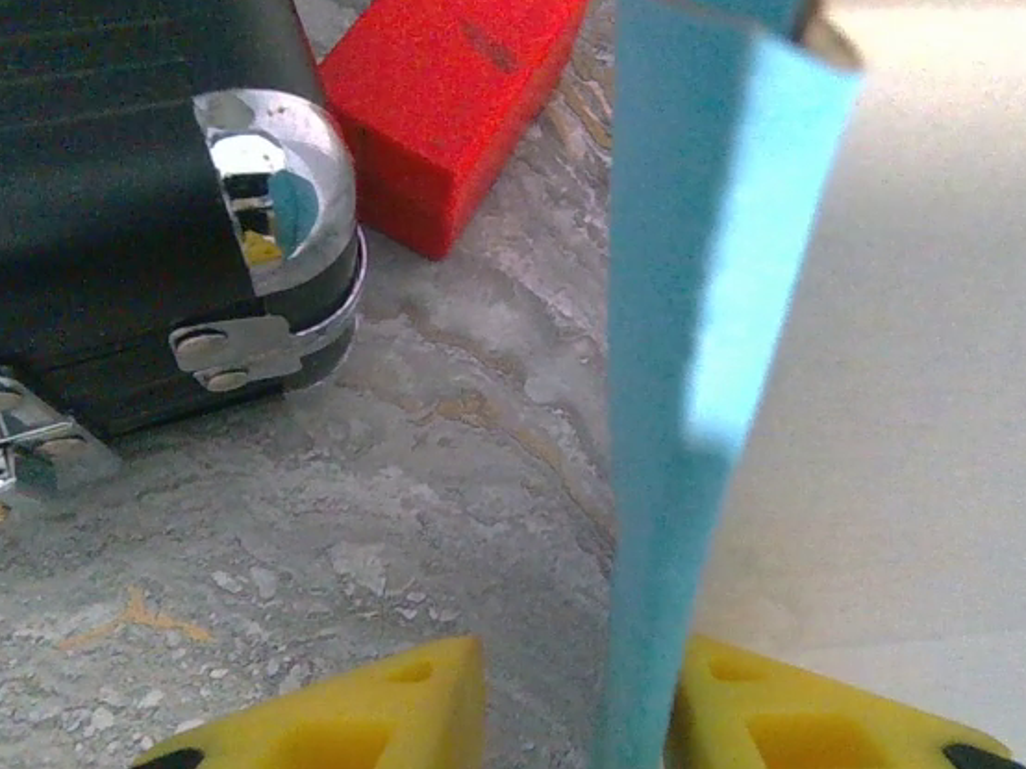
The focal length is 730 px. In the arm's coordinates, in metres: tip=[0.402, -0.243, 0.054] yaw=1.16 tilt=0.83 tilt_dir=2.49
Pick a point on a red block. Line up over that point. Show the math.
Red block: pixel (456, 54)
Spot straight below the gripper: (515, 675)
Error right in the image ≈ -0.019 m
Error up in the image ≈ 0.100 m
Image right, in the arm's axes = (cos(yaw), sin(yaw)) = (cos(1.16), sin(1.16)) = (0.399, 0.917)
Image up, in the arm's axes = (-sin(yaw), cos(yaw)) = (-0.917, 0.399)
Move = error right × image right + error up × image up = -0.019 × (0.399, 0.917) + 0.100 × (-0.917, 0.399) = (-0.099, 0.022) m
Target = tip + move = (0.402, -0.243) + (-0.099, 0.022) = (0.303, -0.221) m
Length of the move = √((-0.099)² + 0.022²) = 0.101 m
Lined up to begin with (within 0.02 m)? 0.101 ≥ 0.02, so no
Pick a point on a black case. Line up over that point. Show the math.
Black case: pixel (150, 280)
Spot straight below the gripper: (515, 675)
Error right in the image ≈ -0.050 m
Error up in the image ≈ 0.037 m
Image right, in the arm's axes = (cos(yaw), sin(yaw)) = (cos(1.16), sin(1.16)) = (0.399, 0.917)
Image up, in the arm's axes = (-sin(yaw), cos(yaw)) = (-0.917, 0.399)
Move = error right × image right + error up × image up = -0.050 × (0.399, 0.917) + 0.037 × (-0.917, 0.399) = (-0.054, -0.031) m
Target = tip + move = (0.402, -0.243) + (-0.054, -0.031) = (0.348, -0.274) m
Length of the move = √((-0.054)² + (-0.031)²) = 0.062 m
Lined up to begin with (within 0.02 m)? 0.062 ≥ 0.02, so no
